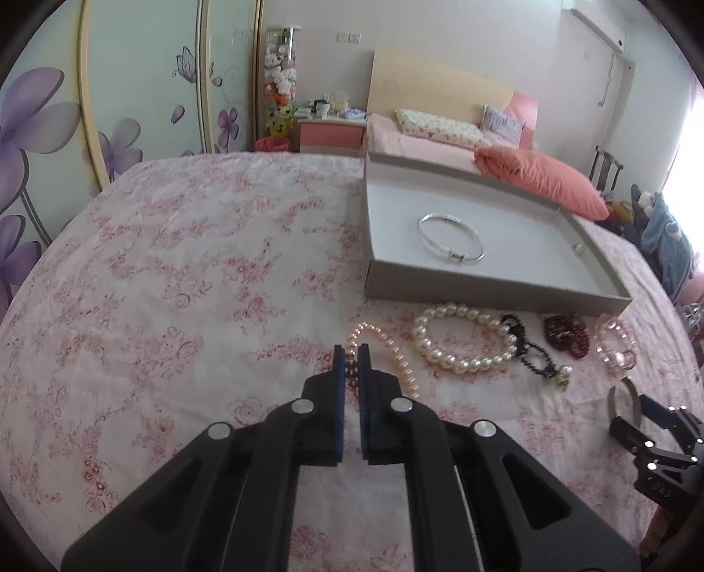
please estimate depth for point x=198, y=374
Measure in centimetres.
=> Approx. 13.5 centimetres.
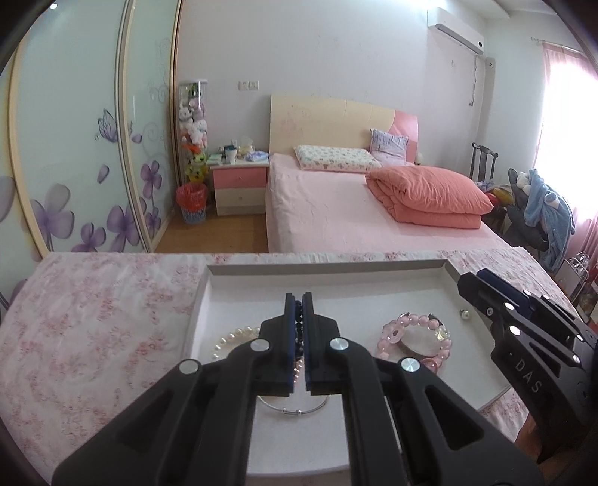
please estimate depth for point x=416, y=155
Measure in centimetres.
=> Approx. 208.8 centimetres.
